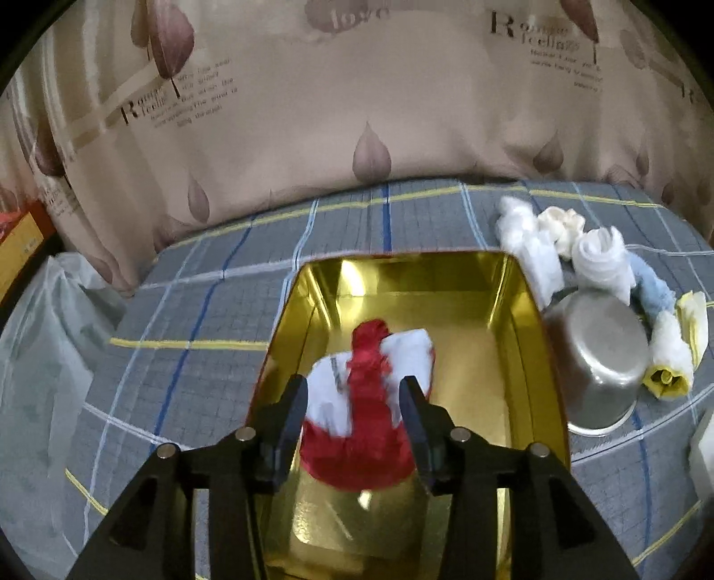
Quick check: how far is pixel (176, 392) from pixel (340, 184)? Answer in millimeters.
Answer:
343
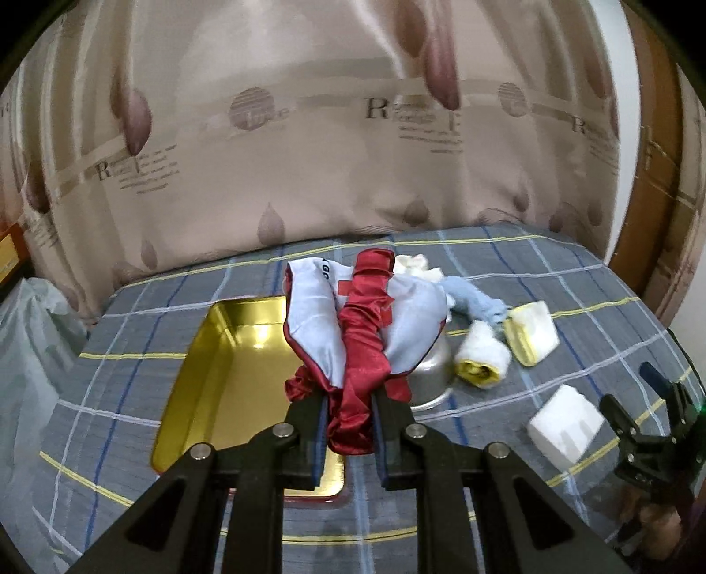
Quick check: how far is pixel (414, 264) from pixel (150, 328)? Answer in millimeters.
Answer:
454
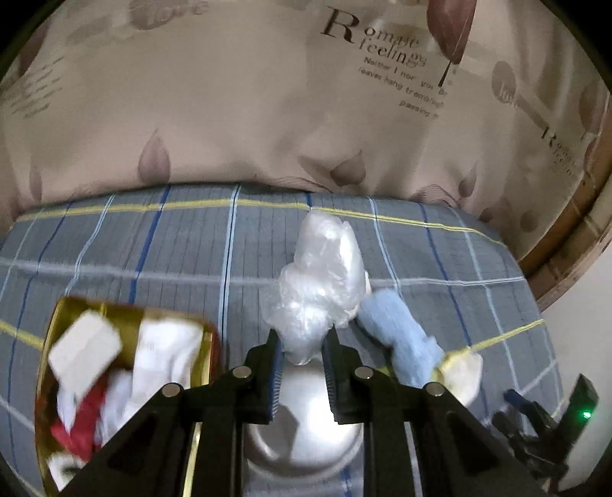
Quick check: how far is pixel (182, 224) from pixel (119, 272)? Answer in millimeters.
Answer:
102
